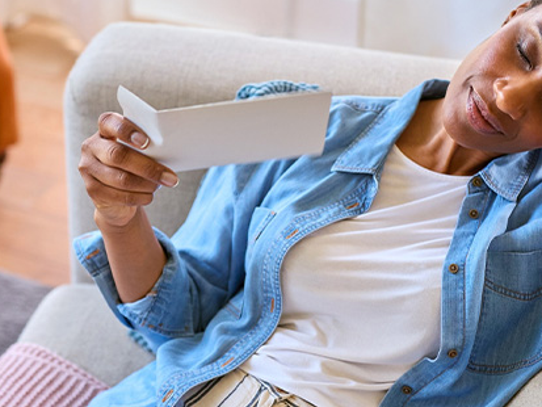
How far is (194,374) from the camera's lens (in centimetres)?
109

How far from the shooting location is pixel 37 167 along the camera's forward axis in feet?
8.09

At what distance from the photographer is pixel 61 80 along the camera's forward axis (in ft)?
9.51

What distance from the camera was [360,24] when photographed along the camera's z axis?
9.16 feet

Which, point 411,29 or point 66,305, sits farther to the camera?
point 411,29

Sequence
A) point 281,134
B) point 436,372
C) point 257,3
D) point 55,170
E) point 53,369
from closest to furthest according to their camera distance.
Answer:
point 281,134, point 436,372, point 53,369, point 55,170, point 257,3

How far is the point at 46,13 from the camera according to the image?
128 inches

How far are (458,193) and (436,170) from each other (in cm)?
5

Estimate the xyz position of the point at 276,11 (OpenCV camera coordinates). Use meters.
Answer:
(0.02, -0.65, 3.00)

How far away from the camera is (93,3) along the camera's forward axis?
2.99m

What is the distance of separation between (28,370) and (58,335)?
3.3 inches

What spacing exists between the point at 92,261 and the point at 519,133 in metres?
0.54

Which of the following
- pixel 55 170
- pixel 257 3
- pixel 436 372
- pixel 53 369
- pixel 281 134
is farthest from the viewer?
pixel 257 3

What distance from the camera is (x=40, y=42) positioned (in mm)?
3124

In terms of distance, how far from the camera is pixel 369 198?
3.62 feet

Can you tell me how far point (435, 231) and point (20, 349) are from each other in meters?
0.65

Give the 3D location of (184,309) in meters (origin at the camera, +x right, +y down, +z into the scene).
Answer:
(-0.11, 0.14, 1.16)

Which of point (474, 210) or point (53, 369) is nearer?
point (474, 210)

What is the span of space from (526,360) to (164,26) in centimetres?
80

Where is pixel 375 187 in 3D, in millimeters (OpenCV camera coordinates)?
(131, -20, 1105)

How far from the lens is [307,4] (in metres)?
2.98

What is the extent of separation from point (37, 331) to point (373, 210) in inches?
22.8

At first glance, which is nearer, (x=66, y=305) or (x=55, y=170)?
(x=66, y=305)
